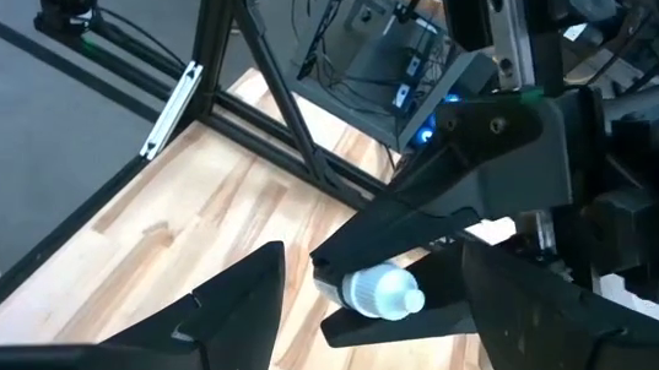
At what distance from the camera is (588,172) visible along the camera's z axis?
0.115 m

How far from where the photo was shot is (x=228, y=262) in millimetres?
531

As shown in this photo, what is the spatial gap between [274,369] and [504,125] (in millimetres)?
446

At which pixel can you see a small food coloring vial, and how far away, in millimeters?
(378, 293), 110 millimeters

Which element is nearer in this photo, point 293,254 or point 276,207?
point 293,254

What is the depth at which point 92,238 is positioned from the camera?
0.485m

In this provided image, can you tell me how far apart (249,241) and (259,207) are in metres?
0.061

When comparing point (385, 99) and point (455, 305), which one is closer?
point (455, 305)

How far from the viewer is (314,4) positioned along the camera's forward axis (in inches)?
64.97

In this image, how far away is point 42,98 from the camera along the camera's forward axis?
153.8cm

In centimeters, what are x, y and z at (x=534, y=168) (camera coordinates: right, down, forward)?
(5.6, -0.5, 10.6)

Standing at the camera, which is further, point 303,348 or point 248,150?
point 248,150

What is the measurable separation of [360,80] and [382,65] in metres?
0.246

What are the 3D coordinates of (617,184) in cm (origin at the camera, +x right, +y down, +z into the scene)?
(8.4, 0.0, 11.2)

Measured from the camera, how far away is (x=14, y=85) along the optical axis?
1526 mm

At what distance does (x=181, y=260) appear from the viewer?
0.509m

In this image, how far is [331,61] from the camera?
6.656ft

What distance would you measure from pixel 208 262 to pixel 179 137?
0.699 feet
